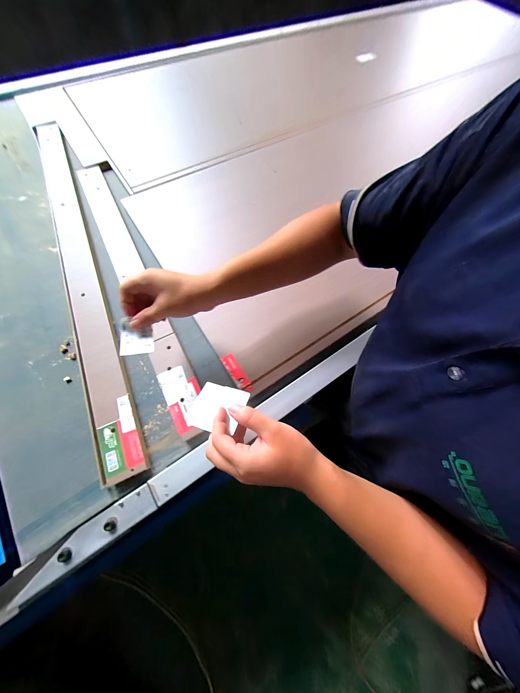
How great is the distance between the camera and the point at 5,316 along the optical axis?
0.440 meters

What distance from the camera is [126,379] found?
0.396m

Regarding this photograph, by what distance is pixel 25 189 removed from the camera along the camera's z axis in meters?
0.556

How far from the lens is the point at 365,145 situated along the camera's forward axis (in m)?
0.908

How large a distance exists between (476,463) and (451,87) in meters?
1.568

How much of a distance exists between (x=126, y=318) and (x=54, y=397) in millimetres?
235

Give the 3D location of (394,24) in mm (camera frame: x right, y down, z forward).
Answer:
(631, -1507, 1022)

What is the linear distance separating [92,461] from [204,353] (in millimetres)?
249

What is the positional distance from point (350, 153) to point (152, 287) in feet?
3.438

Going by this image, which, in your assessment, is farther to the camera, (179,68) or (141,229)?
(179,68)

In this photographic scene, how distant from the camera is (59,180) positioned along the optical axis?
0.552 meters

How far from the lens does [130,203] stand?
536mm

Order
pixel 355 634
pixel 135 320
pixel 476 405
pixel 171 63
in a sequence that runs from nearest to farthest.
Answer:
pixel 476 405
pixel 135 320
pixel 171 63
pixel 355 634

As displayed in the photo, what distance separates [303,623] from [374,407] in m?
1.322

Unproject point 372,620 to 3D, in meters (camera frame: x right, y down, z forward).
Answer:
(0.473, 1.154, 0.922)

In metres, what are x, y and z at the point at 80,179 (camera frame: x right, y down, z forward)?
(-0.456, -0.426, 0.556)

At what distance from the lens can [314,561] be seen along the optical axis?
1.044m

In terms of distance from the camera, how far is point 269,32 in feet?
2.538

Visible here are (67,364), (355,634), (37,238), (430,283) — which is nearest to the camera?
(430,283)

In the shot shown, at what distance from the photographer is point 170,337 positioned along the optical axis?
421 millimetres

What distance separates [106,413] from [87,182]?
594mm

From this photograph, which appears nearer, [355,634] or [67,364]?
[67,364]

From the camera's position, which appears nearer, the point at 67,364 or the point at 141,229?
the point at 67,364
